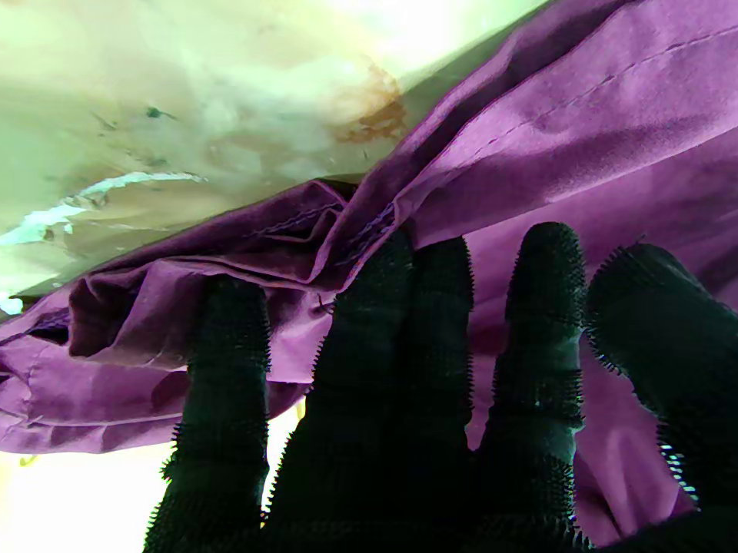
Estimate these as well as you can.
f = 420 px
Can you see whether the spot at (182,250) or the spot at (455,30) is farther from the camera? Reply in plain English.
The farther one is the spot at (182,250).
depth from camera for the spot at (219,210)
(in inches) Reply in plain English.
Roughly 3.7 inches.
What depth does the camera see the spot at (131,173) at in inches? Reply in plain English.
3.1 inches from the camera.
what is distance of the spot at (61,240) to the camera
(in inches) Reply in plain English.
About 3.6 inches.
depth of the spot at (327,162)
(in inches) Reply in plain English.
I'd say 3.4 inches.
